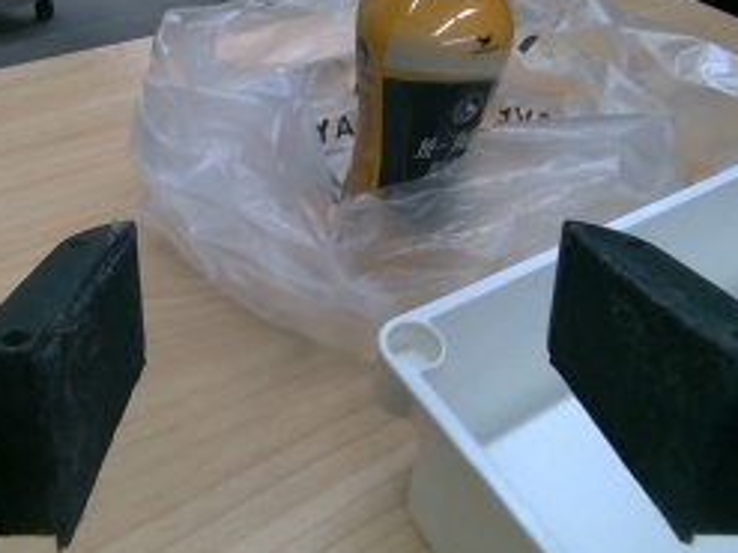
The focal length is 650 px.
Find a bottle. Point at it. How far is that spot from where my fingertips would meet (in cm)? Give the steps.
Where the fingertips would meet: at (340, 264), depth ≈ 11.2 cm
Bottle: at (431, 16), depth ≈ 22.0 cm
Forward = object depth - fingertip depth = 22.0 - 11.2 = 10.8 cm
Right of the fingertips ≈ 4.1 cm
Down from the fingertips ≈ -7.8 cm
Straight-line distance = sqrt(forward^2 + right^2 + down^2) = sqrt(10.8^2 + 4.1^2 + (-7.8)^2) = 13.9 cm
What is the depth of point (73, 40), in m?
1.74
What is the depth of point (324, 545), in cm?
21.6
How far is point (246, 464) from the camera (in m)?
0.24
